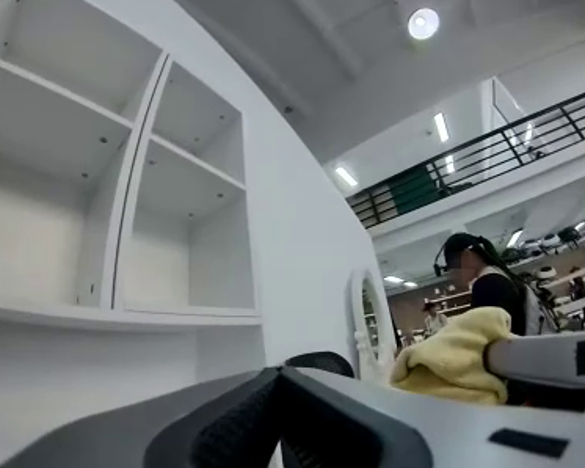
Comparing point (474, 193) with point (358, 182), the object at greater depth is point (358, 182).
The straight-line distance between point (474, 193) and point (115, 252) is 4276mm.
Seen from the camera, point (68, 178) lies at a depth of 390mm.
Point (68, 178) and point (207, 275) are 406mm apart.
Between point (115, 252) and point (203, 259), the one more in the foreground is point (115, 252).
